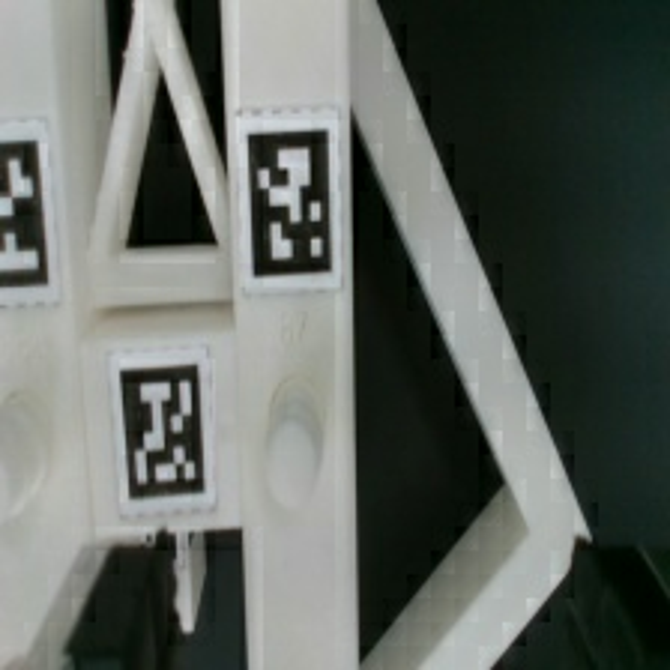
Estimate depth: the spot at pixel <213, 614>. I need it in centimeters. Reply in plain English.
Approximately 23.2cm.
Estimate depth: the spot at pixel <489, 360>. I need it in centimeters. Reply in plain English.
Approximately 19.6cm.
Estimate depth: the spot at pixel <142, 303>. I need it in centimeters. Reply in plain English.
Approximately 12.9cm.
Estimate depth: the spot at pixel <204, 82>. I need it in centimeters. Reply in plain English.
Approximately 20.6cm.
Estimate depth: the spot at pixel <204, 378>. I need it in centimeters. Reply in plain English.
Approximately 12.2cm.
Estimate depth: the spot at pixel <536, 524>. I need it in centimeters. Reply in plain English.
Approximately 20.5cm.
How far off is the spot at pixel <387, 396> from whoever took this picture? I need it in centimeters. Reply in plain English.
22.5cm, roughly.
